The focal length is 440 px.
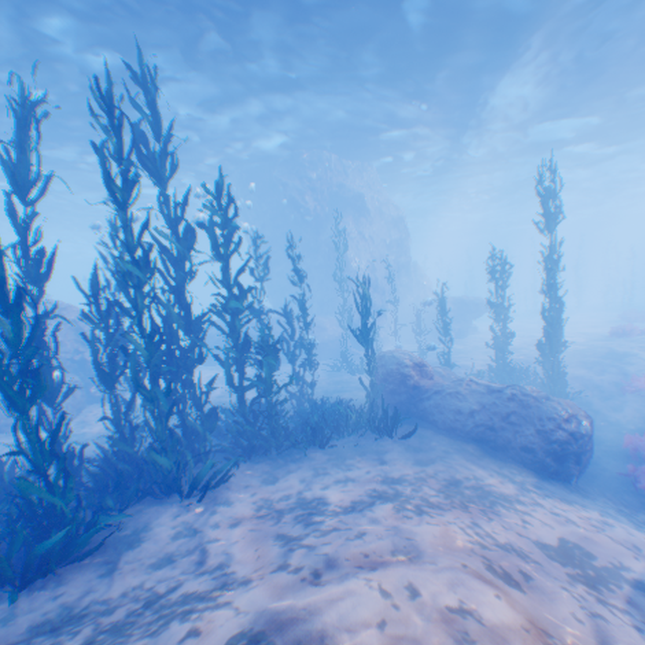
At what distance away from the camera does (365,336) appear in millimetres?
12718

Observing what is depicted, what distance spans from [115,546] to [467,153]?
1221 inches

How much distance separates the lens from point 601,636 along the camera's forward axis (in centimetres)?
408

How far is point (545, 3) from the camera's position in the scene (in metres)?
15.0

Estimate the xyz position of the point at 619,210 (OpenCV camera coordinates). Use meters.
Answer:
(42.61, -15.78, 60.83)

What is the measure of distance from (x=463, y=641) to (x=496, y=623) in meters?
0.57

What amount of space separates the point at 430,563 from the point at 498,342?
1480 centimetres

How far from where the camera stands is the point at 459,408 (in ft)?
38.0

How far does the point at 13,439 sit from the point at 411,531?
13.9m

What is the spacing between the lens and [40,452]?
22.7ft

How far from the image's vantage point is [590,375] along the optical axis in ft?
59.1

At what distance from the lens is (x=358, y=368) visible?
68.2ft

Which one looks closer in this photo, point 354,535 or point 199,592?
point 199,592

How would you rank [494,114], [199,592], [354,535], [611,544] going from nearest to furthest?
[199,592], [354,535], [611,544], [494,114]

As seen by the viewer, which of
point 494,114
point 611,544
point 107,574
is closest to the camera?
point 107,574

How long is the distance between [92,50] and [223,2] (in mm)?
5414

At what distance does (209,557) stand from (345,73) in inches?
744

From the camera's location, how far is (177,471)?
8409 mm

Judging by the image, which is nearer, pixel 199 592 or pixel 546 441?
pixel 199 592

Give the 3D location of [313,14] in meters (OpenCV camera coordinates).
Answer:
(-0.19, -9.92, 15.12)

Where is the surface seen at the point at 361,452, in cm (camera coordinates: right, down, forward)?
(95, 305, 998)

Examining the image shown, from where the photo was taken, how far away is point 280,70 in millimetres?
18534

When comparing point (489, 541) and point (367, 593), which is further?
point (489, 541)
